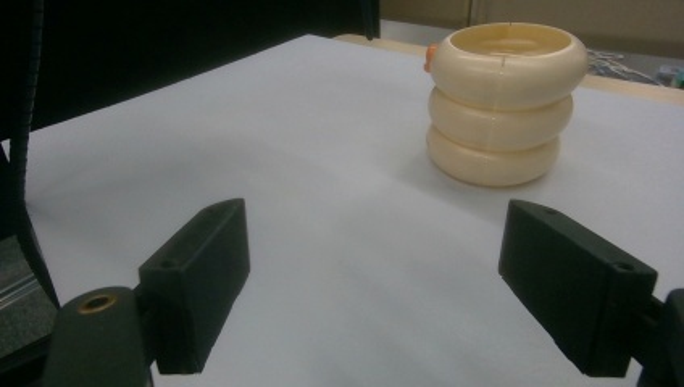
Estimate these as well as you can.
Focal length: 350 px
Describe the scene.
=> Two dark gripper fingers are open above a white surface. Toward the back right stands a cream-coloured, ringed, hollow container with a small orange part behind its left side. The background has a large black area on the left and some clutter on the right.
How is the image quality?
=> The image is somewhat soft and grainy, with dim indoor lighting.
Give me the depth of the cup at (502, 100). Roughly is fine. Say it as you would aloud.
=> twenty-two centimetres
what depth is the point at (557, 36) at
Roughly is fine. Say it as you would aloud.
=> twenty-five centimetres
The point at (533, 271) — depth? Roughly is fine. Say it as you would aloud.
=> nine centimetres
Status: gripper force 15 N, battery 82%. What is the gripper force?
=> 15 N
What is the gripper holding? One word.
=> Nothing
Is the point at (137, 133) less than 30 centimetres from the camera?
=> no
